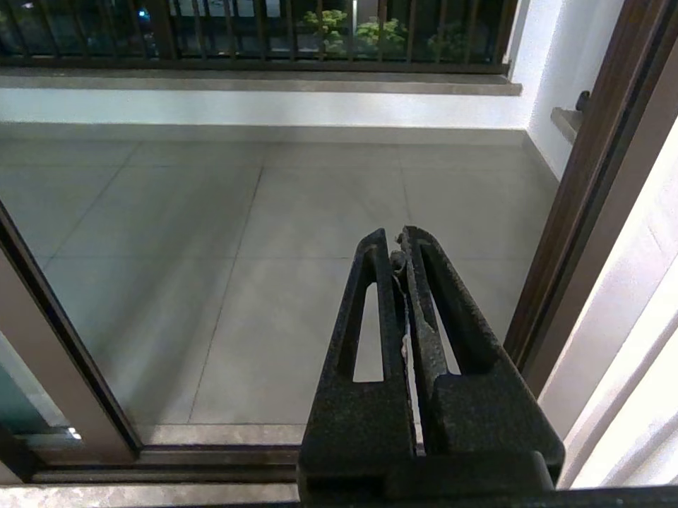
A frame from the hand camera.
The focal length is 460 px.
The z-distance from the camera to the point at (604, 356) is 53 centimeters.
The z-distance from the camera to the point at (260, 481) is 94 centimeters.
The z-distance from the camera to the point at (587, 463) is 61 centimeters.
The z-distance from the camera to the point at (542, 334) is 65 centimeters.
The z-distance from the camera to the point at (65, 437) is 96 centimeters.
